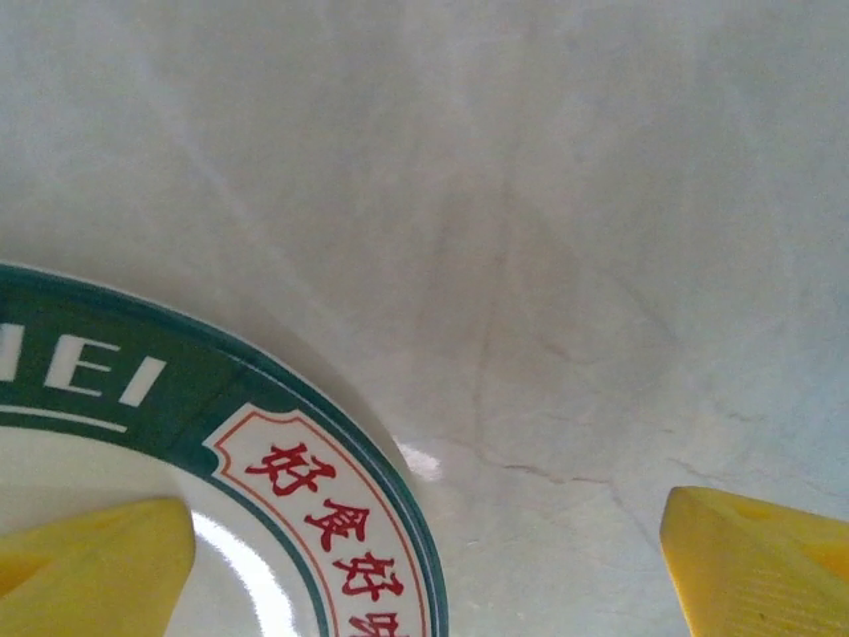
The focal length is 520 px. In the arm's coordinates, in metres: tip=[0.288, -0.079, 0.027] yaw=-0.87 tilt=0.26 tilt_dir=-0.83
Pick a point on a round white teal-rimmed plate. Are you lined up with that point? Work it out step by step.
Round white teal-rimmed plate: pixel (130, 401)
Going straight down, the gripper lands at: (409, 484)
Error right in the picture ≈ -0.043 m
Error up in the picture ≈ 0.026 m
Picture right, in the arm's axes = (cos(yaw), sin(yaw)) = (cos(-0.87), sin(-0.87)) = (0.645, -0.764)
Picture up, in the arm's axes = (-sin(yaw), cos(yaw)) = (0.764, 0.645)
Move = error right × picture right + error up × picture up = -0.043 × (0.645, -0.764) + 0.026 × (0.764, 0.645) = (-0.008, 0.050) m
Target = tip + move = (0.288, -0.079) + (-0.008, 0.050) = (0.280, -0.029) m
Length of the move = √((-0.008)² + 0.050²) = 0.051 m
Lined up (within 0.02 m)? 0.051 ≥ 0.02, so no
